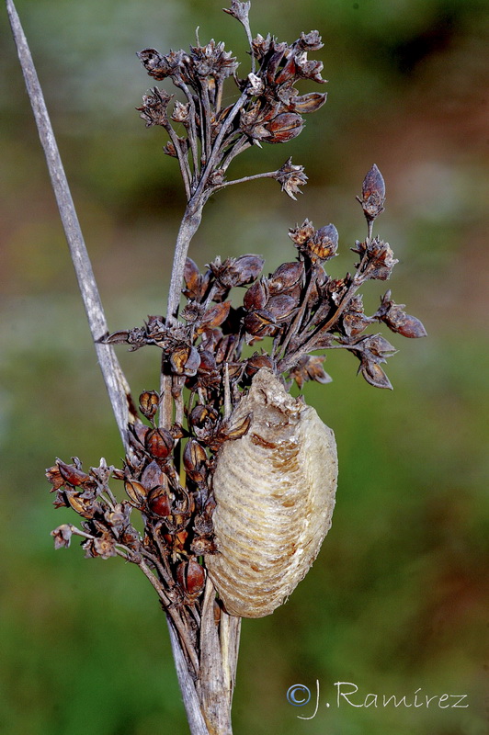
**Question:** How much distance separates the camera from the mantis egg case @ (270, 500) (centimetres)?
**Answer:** 11.8 centimeters

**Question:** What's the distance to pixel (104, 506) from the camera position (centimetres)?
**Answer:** 11.7 centimeters

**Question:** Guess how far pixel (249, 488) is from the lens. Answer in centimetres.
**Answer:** 11.7 centimeters

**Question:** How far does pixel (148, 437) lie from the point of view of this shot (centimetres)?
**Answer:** 11.8 centimeters

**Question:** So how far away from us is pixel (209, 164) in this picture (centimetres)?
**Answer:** 11.9 centimeters

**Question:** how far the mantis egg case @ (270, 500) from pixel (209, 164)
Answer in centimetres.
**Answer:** 4.2 centimeters

